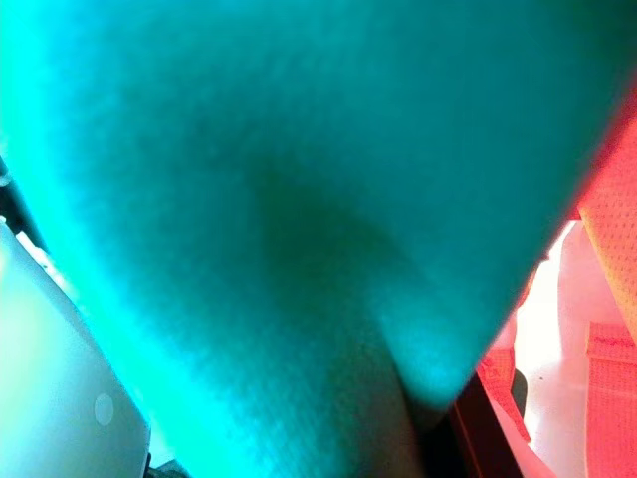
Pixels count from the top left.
What depth does the camera see the point at (215, 327) at in cm? 5.5cm.
What's the depth to the point at (431, 76) in cm? 5.3cm.
If I'm looking through this camera, how far away is the point at (155, 25) in cm? 4.4cm.
Depth reading at the point at (407, 351) in cm? 6.1cm.
How far off is the point at (196, 271) from whoever took this picture in cm? 5.4cm.
